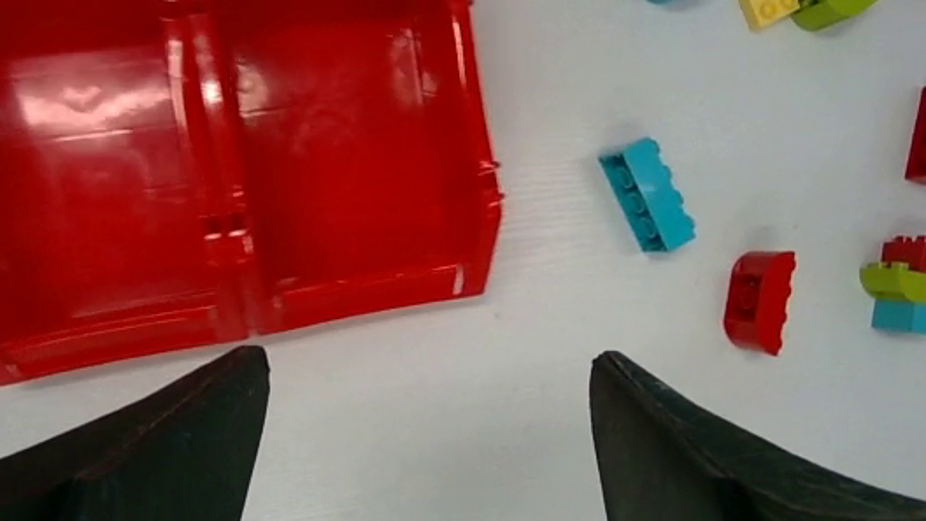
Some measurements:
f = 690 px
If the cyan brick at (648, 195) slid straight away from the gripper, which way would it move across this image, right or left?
right
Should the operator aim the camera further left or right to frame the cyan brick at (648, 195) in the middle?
right
